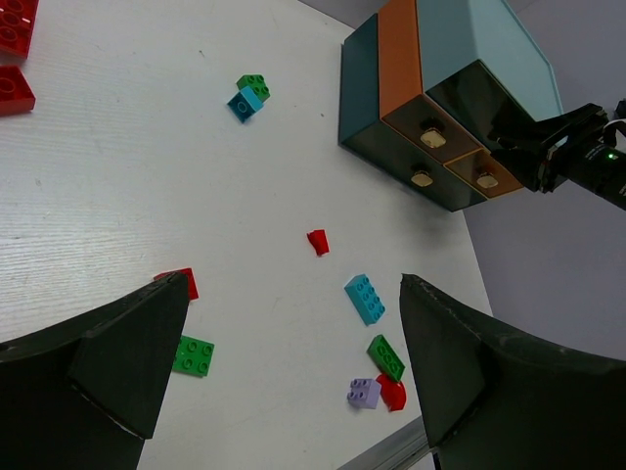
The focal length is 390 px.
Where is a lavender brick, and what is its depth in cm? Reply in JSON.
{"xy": [363, 393], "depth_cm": 47.5}
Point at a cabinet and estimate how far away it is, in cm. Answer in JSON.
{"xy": [489, 49], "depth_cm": 49.4}
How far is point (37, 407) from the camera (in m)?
0.068
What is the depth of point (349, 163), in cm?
62.1
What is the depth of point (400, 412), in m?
0.543
